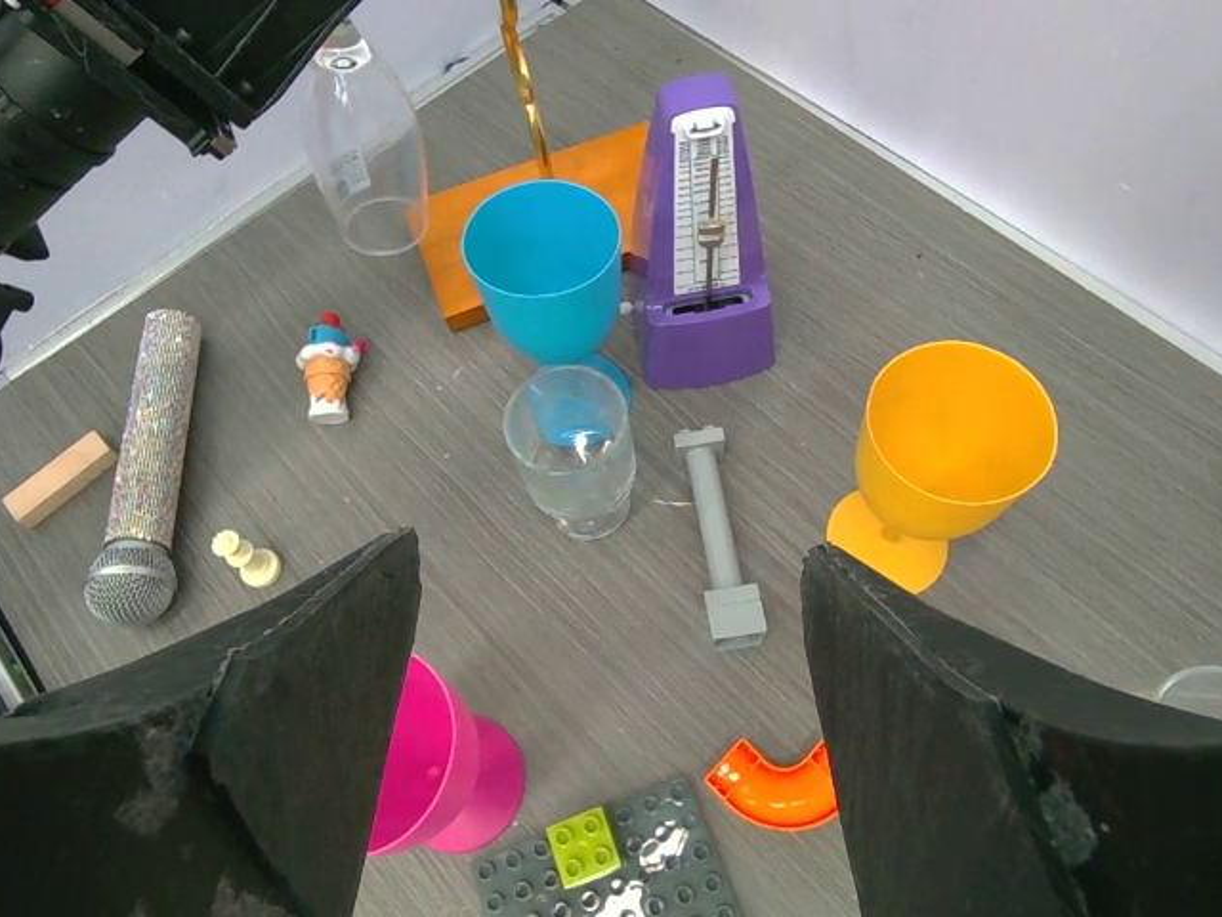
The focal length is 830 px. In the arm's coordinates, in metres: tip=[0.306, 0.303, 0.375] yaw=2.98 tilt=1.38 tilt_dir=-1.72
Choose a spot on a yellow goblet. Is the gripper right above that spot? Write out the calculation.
Yellow goblet: pixel (944, 440)
Where the gripper would land: (659, 794)
Gap right in the picture ≈ 0.159 m
Gap up in the picture ≈ 0.164 m
Picture right, in the arm's axes = (cos(yaw), sin(yaw)) = (cos(2.98), sin(2.98)) = (-0.987, 0.161)
Picture up, in the arm's axes = (-sin(yaw), cos(yaw)) = (-0.161, -0.987)
Move = gap right * picture right + gap up * picture up = 0.159 * (-0.987, 0.161) + 0.164 * (-0.161, -0.987) = (-0.183, -0.136) m
Goal = tip + move = (0.306, 0.303) + (-0.183, -0.136) = (0.123, 0.167) m
Distance to move = sqrt((-0.183)^2 + (-0.136)^2) = 0.228 m
Lined up (within 0.02 m)? 0.228 >= 0.02, so no
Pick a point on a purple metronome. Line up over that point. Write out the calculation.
Purple metronome: pixel (703, 230)
Where the gripper would land: (659, 794)
Gap right in the picture ≈ 0.036 m
Gap up in the picture ≈ 0.283 m
Picture right, in the arm's axes = (cos(yaw), sin(yaw)) = (cos(2.98), sin(2.98)) = (-0.987, 0.161)
Picture up, in the arm's axes = (-sin(yaw), cos(yaw)) = (-0.161, -0.987)
Move = gap right * picture right + gap up * picture up = 0.036 * (-0.987, 0.161) + 0.283 * (-0.161, -0.987) = (-0.081, -0.274) m
Goal = tip + move = (0.306, 0.303) + (-0.081, -0.274) = (0.225, 0.029) m
Distance to move = sqrt((-0.081)^2 + (-0.274)^2) = 0.286 m
Lined up already (within 0.02 m)? 0.286 >= 0.02, so no
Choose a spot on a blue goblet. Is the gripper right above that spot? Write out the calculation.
Blue goblet: pixel (541, 258)
Where the gripper would land: (659, 794)
Gap right in the picture ≈ -0.060 m
Gap up in the picture ≈ 0.284 m
Picture right, in the arm's axes = (cos(yaw), sin(yaw)) = (cos(2.98), sin(2.98)) = (-0.987, 0.161)
Picture up, in the arm's axes = (-sin(yaw), cos(yaw)) = (-0.161, -0.987)
Move = gap right * picture right + gap up * picture up = -0.060 * (-0.987, 0.161) + 0.284 * (-0.161, -0.987) = (0.013, -0.290) m
Goal = tip + move = (0.306, 0.303) + (0.013, -0.290) = (0.319, 0.013) m
Distance to move = sqrt(0.013^2 + (-0.290)^2) = 0.290 m
Lined up (within 0.02 m)? 0.290 >= 0.02, so no
